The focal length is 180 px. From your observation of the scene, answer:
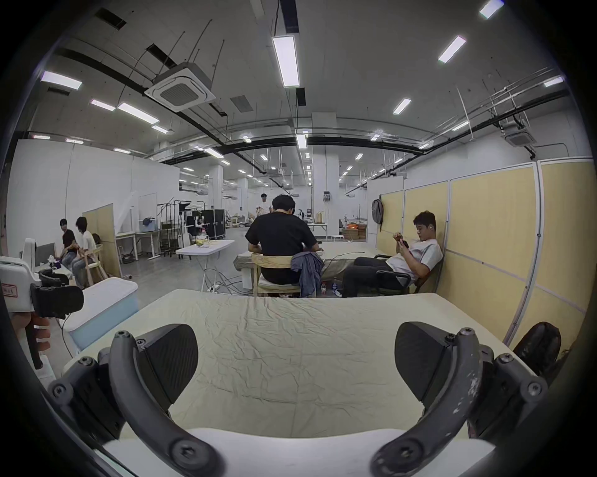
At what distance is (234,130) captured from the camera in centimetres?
580.8

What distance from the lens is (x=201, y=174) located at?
7.085 meters

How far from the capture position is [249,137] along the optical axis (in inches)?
235.41

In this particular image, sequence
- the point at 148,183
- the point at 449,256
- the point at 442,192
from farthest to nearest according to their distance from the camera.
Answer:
the point at 148,183
the point at 442,192
the point at 449,256

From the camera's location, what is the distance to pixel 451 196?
1.208 meters

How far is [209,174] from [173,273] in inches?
228.89

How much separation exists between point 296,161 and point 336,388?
788.9 centimetres

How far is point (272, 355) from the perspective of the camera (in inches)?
23.81

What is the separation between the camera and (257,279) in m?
1.547

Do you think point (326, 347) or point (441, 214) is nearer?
point (326, 347)

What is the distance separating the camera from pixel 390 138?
5.753m

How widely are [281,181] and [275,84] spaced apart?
13.732ft

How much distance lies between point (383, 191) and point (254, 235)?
2.875 metres

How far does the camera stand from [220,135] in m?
5.771

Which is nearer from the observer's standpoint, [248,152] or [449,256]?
[449,256]

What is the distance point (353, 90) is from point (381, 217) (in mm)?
4838

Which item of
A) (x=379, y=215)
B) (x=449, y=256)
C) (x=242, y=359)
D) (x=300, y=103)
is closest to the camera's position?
(x=242, y=359)

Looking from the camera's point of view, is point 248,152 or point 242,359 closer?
point 242,359

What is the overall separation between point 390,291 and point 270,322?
110.2 cm

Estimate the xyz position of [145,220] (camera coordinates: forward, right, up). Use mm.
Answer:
(3385, -3924, 463)

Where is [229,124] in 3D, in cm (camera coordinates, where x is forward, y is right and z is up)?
(631.9, -303.5, 506.7)

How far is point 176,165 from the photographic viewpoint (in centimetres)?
648.4

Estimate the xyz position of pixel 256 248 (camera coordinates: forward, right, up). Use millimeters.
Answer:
(1504, -373, -83)
